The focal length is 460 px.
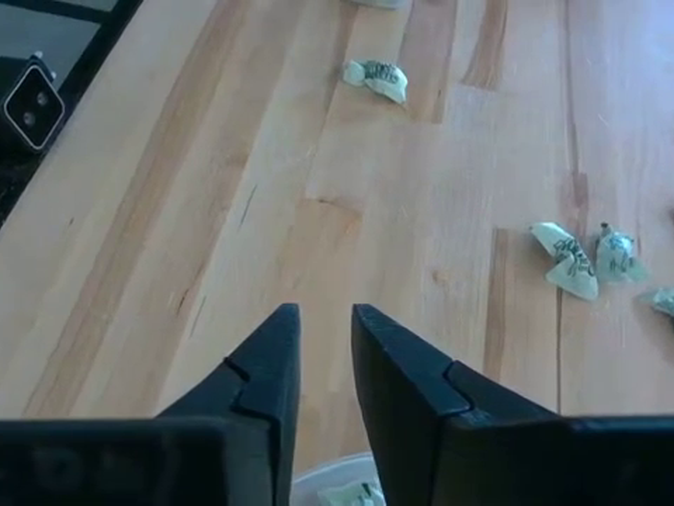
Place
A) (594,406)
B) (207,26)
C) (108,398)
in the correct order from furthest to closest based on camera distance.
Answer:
(207,26) > (594,406) > (108,398)

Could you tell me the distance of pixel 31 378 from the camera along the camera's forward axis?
241 millimetres

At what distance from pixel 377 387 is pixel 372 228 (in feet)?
0.743

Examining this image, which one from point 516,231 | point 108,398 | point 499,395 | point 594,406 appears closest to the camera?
point 499,395

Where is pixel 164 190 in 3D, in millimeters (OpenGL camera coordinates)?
(-119, 43, -305)

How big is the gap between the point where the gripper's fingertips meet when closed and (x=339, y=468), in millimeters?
153

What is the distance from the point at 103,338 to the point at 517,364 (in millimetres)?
246

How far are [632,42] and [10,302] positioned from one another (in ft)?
1.747

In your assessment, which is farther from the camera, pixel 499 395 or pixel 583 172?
pixel 583 172

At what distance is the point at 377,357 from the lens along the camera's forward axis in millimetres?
89

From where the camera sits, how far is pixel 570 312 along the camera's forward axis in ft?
0.991

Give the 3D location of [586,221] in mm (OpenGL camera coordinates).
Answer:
(172, 22, -335)

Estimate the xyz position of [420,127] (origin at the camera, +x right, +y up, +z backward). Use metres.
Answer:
(0.063, 0.096, -0.356)

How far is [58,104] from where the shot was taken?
30.2 cm

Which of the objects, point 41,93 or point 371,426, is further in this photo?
point 41,93

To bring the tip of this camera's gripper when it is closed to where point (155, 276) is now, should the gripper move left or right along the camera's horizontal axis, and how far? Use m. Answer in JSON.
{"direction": "left", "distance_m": 0.114}

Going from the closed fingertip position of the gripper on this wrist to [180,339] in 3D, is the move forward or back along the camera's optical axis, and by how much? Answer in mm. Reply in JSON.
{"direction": "forward", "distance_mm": 153}

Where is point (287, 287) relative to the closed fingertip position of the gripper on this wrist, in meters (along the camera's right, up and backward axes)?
(-0.031, -0.003, -0.176)

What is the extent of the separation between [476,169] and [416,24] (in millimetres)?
157

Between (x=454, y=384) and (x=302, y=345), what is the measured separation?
0.677 feet

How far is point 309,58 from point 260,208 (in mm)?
149

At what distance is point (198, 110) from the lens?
0.339 m

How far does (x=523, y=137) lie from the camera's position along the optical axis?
0.363 meters

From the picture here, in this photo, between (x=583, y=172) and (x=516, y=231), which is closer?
(x=516, y=231)

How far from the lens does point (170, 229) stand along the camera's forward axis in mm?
293

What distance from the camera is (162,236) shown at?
0.289m

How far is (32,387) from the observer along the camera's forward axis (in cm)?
24.0
